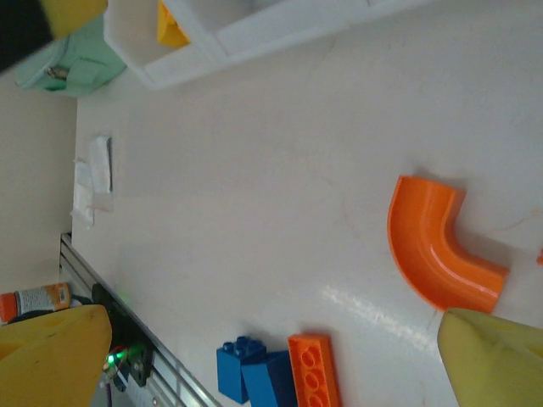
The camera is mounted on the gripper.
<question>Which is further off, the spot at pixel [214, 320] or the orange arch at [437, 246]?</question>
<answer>The spot at pixel [214, 320].</answer>
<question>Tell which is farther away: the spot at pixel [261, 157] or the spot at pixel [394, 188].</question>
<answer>The spot at pixel [261, 157].</answer>
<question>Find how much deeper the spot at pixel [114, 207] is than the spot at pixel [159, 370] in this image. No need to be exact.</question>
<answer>3 inches.</answer>
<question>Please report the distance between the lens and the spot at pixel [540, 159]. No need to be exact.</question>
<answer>6 inches.</answer>
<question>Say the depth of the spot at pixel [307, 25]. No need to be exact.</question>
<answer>8 inches.</answer>
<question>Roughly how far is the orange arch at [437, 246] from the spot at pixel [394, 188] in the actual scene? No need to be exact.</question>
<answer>2 inches.</answer>
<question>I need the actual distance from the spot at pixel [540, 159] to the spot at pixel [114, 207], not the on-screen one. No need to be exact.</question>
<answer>20 inches.</answer>
